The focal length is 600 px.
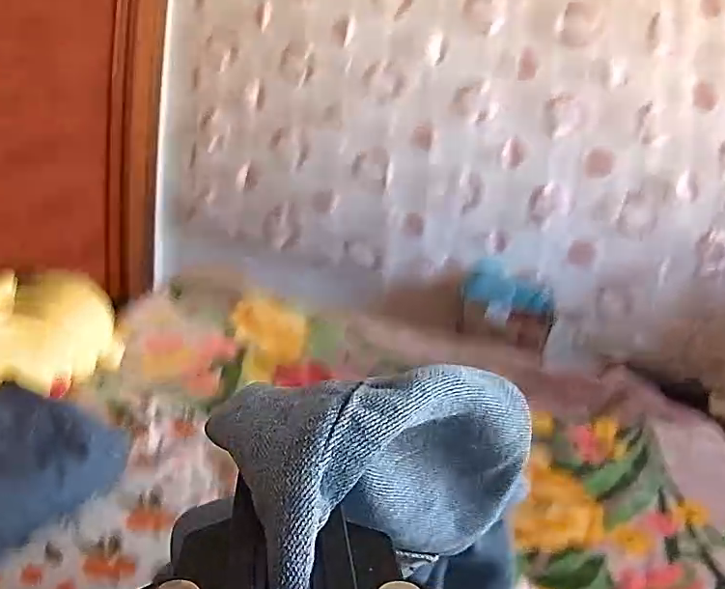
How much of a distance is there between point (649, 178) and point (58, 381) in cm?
179.9

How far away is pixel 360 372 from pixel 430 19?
4.115ft

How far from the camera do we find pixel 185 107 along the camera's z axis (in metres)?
2.185

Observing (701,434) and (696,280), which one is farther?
(696,280)

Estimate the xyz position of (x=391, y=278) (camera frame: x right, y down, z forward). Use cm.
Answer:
(10.5, -5.7, 217.9)

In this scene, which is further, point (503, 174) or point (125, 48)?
point (503, 174)

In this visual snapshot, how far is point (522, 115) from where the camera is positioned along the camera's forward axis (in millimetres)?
1889

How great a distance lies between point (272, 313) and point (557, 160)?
1116 mm

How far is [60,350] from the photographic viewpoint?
88.9cm

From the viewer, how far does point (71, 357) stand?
913 mm

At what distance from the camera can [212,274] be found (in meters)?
1.539

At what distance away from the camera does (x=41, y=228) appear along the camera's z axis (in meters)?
1.093

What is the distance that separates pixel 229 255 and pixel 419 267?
74.5 centimetres

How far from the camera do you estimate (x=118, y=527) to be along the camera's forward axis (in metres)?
0.443

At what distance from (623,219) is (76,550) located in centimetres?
190.0

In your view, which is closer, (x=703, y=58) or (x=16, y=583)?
(x=16, y=583)

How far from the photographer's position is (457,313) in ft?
7.033

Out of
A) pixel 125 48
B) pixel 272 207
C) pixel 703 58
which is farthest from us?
pixel 272 207

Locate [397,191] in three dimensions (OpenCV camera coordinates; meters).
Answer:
(0.124, -0.356, 2.079)

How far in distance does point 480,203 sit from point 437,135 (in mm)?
268

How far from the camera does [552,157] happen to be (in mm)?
1907

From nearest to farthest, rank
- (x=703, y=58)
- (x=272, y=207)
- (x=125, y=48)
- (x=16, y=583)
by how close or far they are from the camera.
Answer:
(x=16, y=583)
(x=125, y=48)
(x=703, y=58)
(x=272, y=207)

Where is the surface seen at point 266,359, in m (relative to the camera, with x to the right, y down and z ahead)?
(-0.195, 0.134, 1.223)
